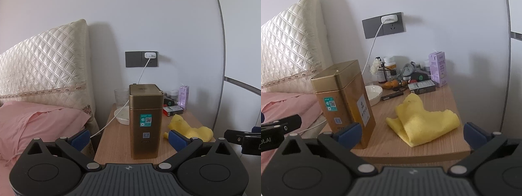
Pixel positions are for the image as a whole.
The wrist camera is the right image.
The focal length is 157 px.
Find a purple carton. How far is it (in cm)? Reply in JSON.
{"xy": [438, 68], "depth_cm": 53.2}
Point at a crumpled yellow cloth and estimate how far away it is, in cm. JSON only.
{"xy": [424, 121], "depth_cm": 31.7}
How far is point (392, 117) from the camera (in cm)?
42.5
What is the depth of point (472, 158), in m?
0.062
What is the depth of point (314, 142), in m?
0.071
